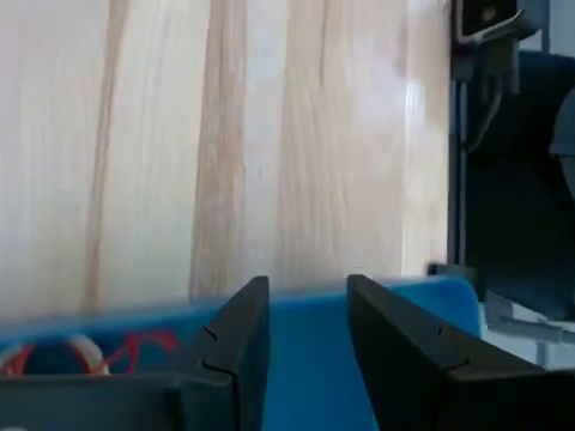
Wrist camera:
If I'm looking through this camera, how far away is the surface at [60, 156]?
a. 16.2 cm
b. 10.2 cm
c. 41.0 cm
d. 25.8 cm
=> a
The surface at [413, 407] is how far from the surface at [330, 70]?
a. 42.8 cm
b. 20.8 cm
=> b
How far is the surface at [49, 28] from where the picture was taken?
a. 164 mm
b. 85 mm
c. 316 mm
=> a
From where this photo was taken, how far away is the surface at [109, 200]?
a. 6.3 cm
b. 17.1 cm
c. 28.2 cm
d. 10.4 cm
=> b
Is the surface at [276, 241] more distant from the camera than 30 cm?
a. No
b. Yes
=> a
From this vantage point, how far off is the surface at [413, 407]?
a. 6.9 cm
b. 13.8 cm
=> a
